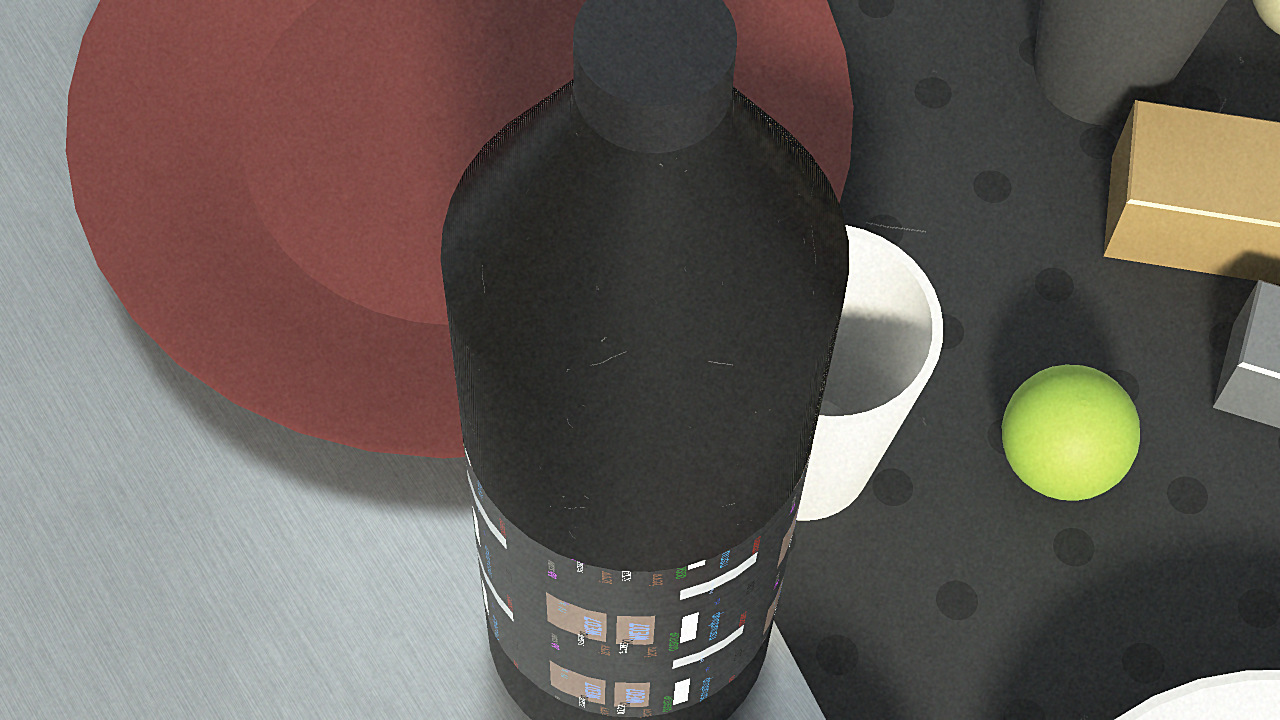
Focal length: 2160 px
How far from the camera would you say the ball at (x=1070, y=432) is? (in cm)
65.9
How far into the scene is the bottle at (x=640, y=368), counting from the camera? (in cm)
43.5
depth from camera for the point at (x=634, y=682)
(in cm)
58.9
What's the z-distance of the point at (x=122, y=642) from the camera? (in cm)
66.6
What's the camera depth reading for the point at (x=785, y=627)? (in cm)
67.2
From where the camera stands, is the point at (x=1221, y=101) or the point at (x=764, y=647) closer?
point at (x=764, y=647)
